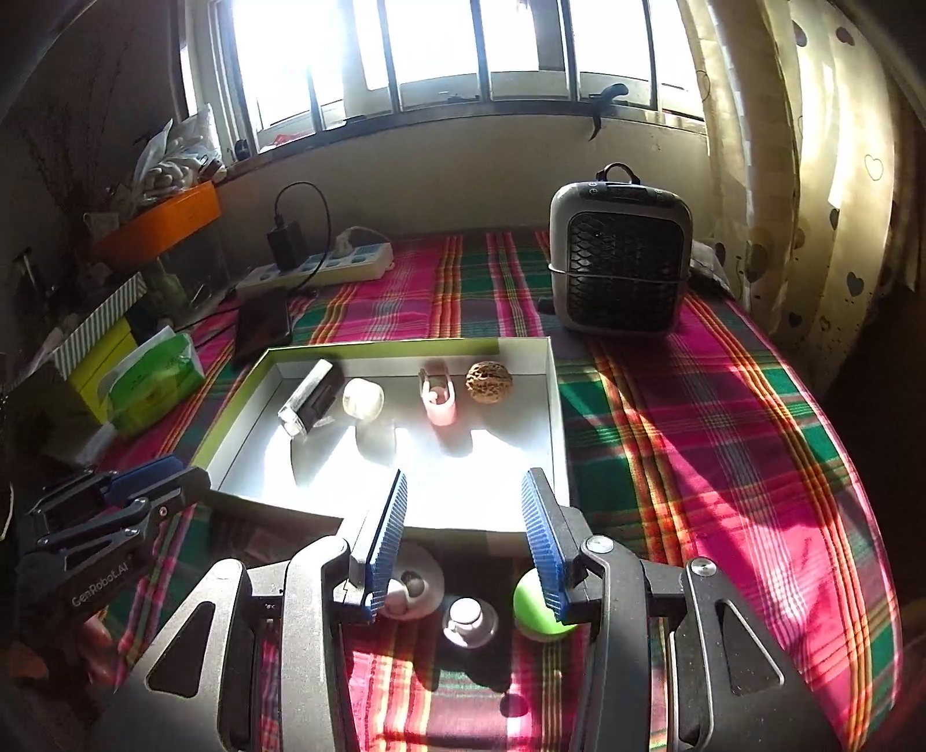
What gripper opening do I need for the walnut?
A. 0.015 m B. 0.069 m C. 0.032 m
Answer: C
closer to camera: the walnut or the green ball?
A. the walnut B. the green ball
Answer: B
